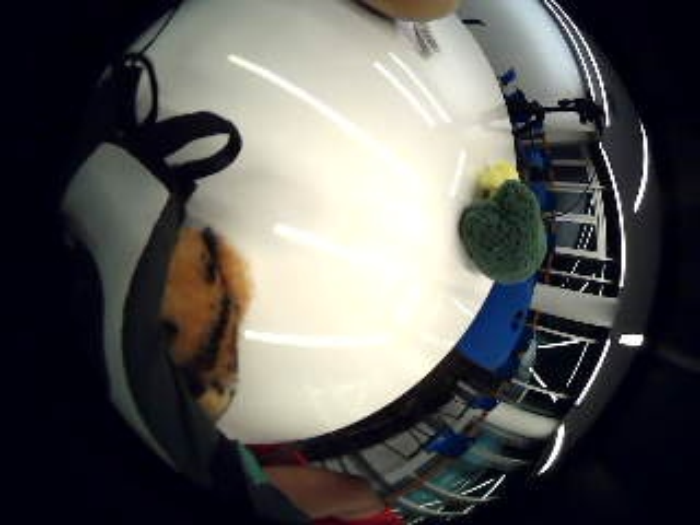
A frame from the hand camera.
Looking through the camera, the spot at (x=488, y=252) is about 13 cm away.
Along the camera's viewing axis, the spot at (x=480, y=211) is 13 cm out.
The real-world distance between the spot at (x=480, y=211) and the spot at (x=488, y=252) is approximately 4 cm.
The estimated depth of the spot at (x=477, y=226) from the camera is 14 cm.
